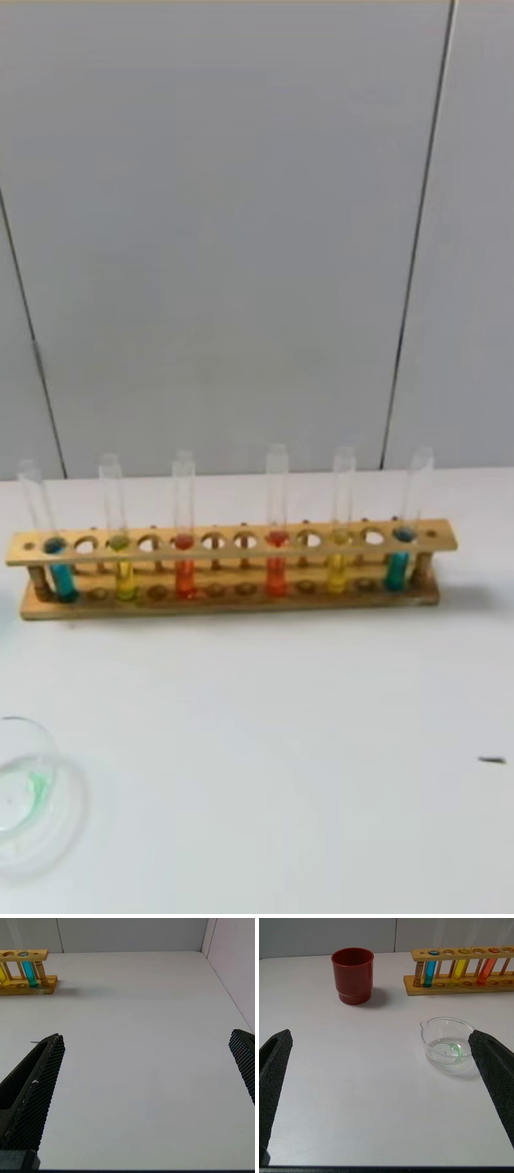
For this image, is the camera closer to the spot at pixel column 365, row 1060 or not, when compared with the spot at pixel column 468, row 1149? no
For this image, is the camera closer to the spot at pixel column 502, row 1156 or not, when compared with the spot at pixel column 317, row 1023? yes
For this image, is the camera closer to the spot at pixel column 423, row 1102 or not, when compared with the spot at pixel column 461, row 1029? yes
